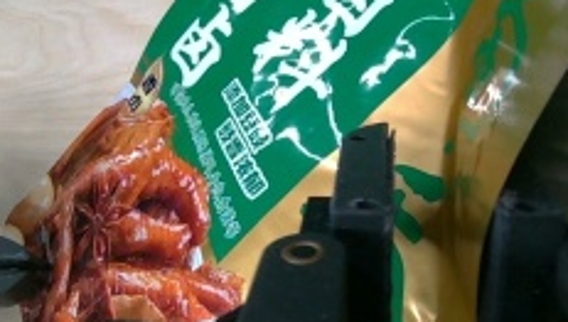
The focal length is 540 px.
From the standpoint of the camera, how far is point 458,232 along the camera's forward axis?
82 mm

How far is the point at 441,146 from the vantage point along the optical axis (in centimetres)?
9.0

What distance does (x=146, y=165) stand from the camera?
17.2 centimetres

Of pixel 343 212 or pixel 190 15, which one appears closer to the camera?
pixel 343 212

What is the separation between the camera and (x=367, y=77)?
0.120 m

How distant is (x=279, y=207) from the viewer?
119mm

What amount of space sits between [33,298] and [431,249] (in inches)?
6.06

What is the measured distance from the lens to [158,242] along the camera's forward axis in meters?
0.158

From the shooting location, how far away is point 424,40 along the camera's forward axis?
11.2cm

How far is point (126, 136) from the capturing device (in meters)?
0.185

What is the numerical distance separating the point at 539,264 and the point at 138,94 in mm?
152

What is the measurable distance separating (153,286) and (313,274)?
99mm

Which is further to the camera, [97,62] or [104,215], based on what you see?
[97,62]

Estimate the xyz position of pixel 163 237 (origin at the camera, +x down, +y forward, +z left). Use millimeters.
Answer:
(21, 157, 33)

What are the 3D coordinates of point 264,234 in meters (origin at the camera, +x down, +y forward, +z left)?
(0.016, 0.118, 0.004)

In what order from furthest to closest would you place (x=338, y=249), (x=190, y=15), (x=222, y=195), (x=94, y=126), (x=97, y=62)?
1. (x=97, y=62)
2. (x=94, y=126)
3. (x=190, y=15)
4. (x=222, y=195)
5. (x=338, y=249)

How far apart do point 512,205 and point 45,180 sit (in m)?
0.194

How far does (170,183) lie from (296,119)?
4.9 cm

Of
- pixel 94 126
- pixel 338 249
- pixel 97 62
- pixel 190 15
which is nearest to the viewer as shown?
pixel 338 249

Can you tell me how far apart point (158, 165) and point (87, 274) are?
1.55 inches

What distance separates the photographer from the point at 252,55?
147mm

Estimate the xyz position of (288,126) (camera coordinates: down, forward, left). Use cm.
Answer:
(-0.9, 13.3, -0.2)
